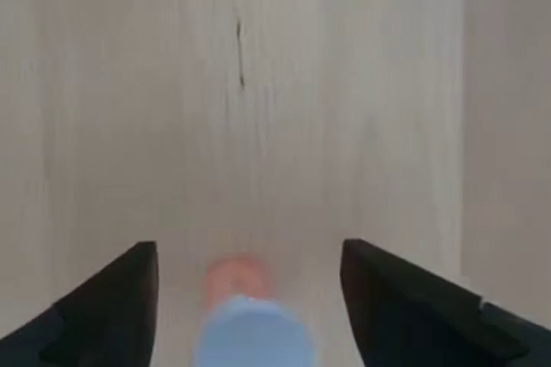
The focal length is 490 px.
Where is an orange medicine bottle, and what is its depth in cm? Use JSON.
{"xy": [248, 354], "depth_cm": 10.5}
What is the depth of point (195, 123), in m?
0.163
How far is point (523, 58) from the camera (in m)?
0.161
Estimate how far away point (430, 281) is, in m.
0.084
